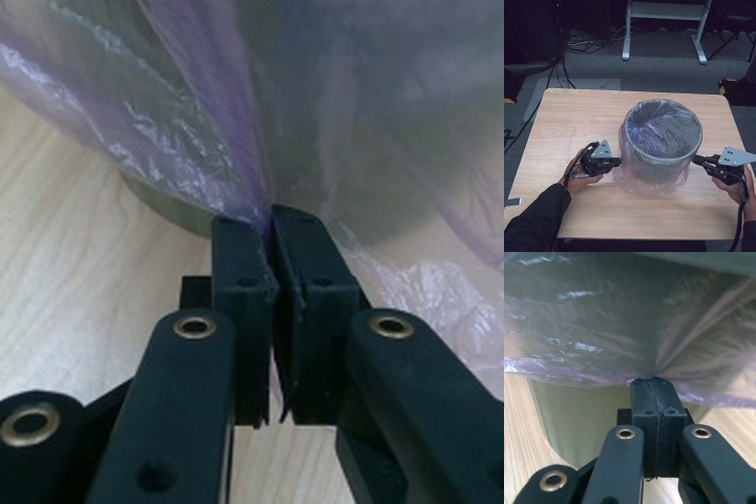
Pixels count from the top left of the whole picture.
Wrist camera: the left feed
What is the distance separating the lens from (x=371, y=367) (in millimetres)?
70

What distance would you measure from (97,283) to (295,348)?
4.09 inches

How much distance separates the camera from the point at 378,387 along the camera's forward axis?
68 millimetres

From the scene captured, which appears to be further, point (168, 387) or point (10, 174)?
point (10, 174)

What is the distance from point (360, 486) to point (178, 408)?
35 millimetres

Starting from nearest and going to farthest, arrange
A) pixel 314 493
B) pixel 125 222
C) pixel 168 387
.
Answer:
pixel 168 387
pixel 314 493
pixel 125 222

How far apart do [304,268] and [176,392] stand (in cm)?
3.5

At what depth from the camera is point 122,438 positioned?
0.055 meters

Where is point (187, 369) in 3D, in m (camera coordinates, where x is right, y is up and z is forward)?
(-0.009, -0.016, 0.067)

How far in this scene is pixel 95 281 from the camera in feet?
0.556

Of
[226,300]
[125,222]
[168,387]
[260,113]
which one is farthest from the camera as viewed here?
[125,222]

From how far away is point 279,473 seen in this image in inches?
5.42

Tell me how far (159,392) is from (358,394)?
1.28 inches

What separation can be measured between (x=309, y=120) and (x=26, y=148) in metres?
0.136

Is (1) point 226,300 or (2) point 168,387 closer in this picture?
(2) point 168,387

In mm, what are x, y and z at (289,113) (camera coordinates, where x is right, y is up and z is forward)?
(8, 32, 115)

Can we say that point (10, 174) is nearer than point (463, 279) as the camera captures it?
No

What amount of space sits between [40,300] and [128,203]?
4.8cm

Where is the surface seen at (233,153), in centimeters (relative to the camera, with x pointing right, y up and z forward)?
(-0.4, 2.3, 11.4)

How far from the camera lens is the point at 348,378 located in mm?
82

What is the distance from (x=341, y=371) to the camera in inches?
3.31

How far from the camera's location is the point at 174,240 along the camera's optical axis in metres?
0.179

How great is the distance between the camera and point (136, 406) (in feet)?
0.196
